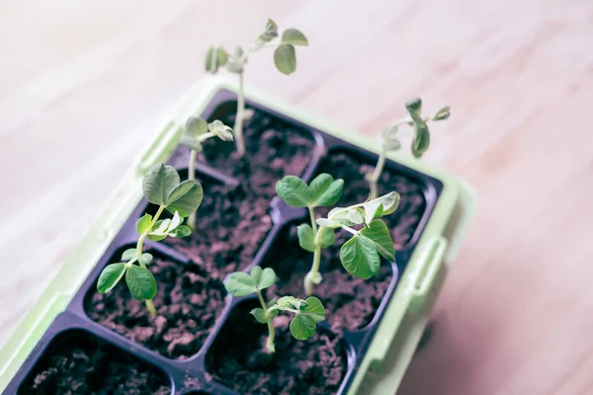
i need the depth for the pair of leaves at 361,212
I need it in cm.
39

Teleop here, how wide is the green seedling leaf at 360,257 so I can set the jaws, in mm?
16

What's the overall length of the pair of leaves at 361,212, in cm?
3

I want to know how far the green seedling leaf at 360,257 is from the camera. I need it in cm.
38

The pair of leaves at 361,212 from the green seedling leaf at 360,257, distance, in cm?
2

